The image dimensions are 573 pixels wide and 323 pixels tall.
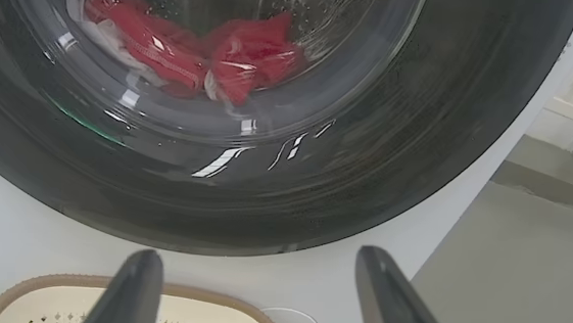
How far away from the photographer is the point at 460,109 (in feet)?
1.19

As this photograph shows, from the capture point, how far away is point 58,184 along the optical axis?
39.2 cm

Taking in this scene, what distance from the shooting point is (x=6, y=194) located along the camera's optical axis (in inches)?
17.17

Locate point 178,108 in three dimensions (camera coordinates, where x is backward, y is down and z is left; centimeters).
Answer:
(-44.4, -4.5, 9.6)

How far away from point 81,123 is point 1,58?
0.07m

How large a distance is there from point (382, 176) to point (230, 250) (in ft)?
0.47

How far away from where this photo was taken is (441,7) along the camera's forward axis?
0.34m

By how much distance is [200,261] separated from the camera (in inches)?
19.37

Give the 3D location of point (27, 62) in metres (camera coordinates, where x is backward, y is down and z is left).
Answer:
(-0.374, -0.074, 0.195)

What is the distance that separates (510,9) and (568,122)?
4.399 ft

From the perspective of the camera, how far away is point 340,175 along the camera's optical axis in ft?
1.32

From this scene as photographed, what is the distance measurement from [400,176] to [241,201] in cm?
12.9

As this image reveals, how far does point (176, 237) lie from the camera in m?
0.42

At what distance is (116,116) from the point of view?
41.7 centimetres

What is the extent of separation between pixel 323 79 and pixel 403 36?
85 millimetres

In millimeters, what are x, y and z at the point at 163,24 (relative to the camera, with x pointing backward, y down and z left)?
(-455, -121, 109)

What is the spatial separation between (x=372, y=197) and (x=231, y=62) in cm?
18.1

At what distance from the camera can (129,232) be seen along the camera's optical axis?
41.9 cm
